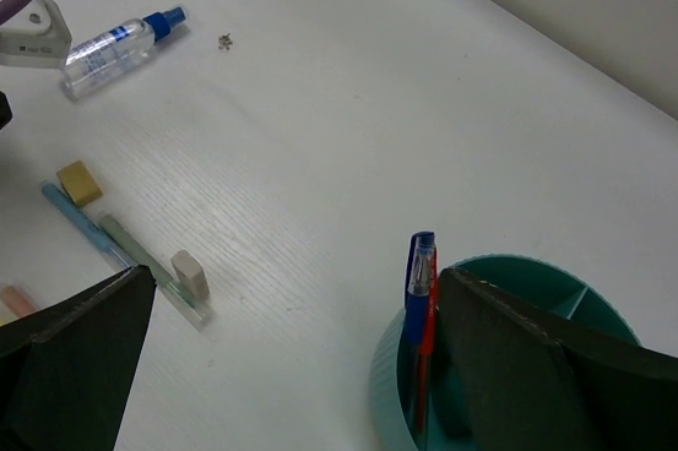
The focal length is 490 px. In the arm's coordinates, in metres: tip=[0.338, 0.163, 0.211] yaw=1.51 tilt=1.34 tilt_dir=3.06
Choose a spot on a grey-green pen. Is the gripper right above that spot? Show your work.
Grey-green pen: pixel (196, 315)
Spot straight below the gripper: (267, 381)
Error right in the image ≈ -0.052 m
Error up in the image ≈ 0.044 m
Image right, in the arm's axes = (cos(yaw), sin(yaw)) = (cos(1.51), sin(1.51)) = (0.061, 0.998)
Image up, in the arm's axes = (-sin(yaw), cos(yaw)) = (-0.998, 0.061)
Move = error right × image right + error up × image up = -0.052 × (0.061, 0.998) + 0.044 × (-0.998, 0.061) = (-0.047, -0.049) m
Target = tip + move = (0.338, 0.163) + (-0.047, -0.049) = (0.291, 0.114) m
Length of the move = √((-0.047)² + (-0.049)²) = 0.068 m
Lined up (within 0.02 m)? 0.068 ≥ 0.02, so no
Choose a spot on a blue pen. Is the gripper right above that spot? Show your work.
Blue pen: pixel (102, 242)
Spot straight below the gripper: (267, 381)
Error right in the image ≈ -0.127 m
Error up in the image ≈ 0.096 m
Image right, in the arm's axes = (cos(yaw), sin(yaw)) = (cos(1.51), sin(1.51)) = (0.061, 0.998)
Image up, in the arm's axes = (-sin(yaw), cos(yaw)) = (-0.998, 0.061)
Move = error right × image right + error up × image up = -0.127 × (0.061, 0.998) + 0.096 × (-0.998, 0.061) = (-0.104, -0.121) m
Target = tip + move = (0.338, 0.163) + (-0.104, -0.121) = (0.234, 0.042) m
Length of the move = √((-0.104)² + (-0.121)²) = 0.160 m
Lined up (within 0.02 m)? 0.160 ≥ 0.02, so no
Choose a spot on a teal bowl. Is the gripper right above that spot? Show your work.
Teal bowl: pixel (450, 435)
Spot straight below the gripper: (267, 381)
Error right in the image ≈ 0.115 m
Error up in the image ≈ -0.036 m
Image right, in the arm's axes = (cos(yaw), sin(yaw)) = (cos(1.51), sin(1.51)) = (0.061, 0.998)
Image up, in the arm's axes = (-sin(yaw), cos(yaw)) = (-0.998, 0.061)
Move = error right × image right + error up × image up = 0.115 × (0.061, 0.998) + (-0.036) × (-0.998, 0.061) = (0.043, 0.113) m
Target = tip + move = (0.338, 0.163) + (0.043, 0.113) = (0.381, 0.276) m
Length of the move = √(0.043² + 0.113²) = 0.121 m
Lined up (within 0.02 m)? 0.121 ≥ 0.02, so no
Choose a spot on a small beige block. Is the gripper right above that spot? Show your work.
Small beige block: pixel (80, 186)
Spot straight below the gripper: (267, 381)
Error right in the image ≈ -0.151 m
Error up in the image ≈ 0.140 m
Image right, in the arm's axes = (cos(yaw), sin(yaw)) = (cos(1.51), sin(1.51)) = (0.061, 0.998)
Image up, in the arm's axes = (-sin(yaw), cos(yaw)) = (-0.998, 0.061)
Move = error right × image right + error up × image up = -0.151 × (0.061, 0.998) + 0.140 × (-0.998, 0.061) = (-0.149, -0.142) m
Target = tip + move = (0.338, 0.163) + (-0.149, -0.142) = (0.189, 0.021) m
Length of the move = √((-0.149)² + (-0.142)²) = 0.206 m
Lined up (within 0.02 m)? 0.206 ≥ 0.02, so no
